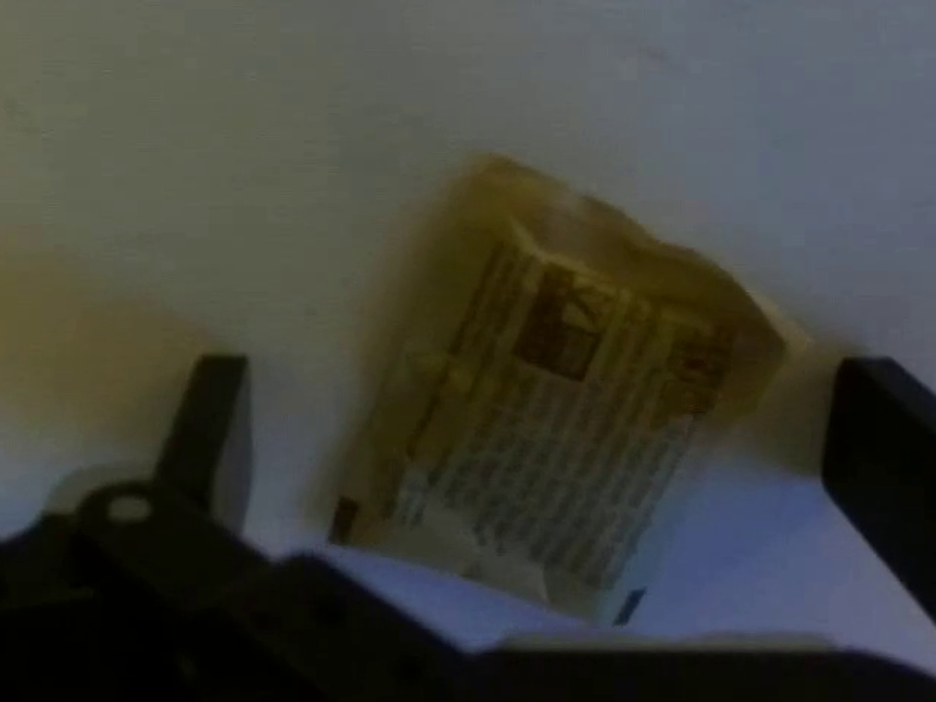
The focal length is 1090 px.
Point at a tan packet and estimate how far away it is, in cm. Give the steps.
Pixel: (589, 356)
Edges: (487, 583), (643, 230)
Span in pixels = √((643 - 487)² + (583 - 230)²) = 386 px
Physical span ≈ 5.9 cm
Depth = focal length · physical span / span in pixels = 1090 · 5.9 / 386 = 16.7 cm
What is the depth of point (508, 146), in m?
0.149
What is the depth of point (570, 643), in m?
0.099
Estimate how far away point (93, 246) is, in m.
0.152
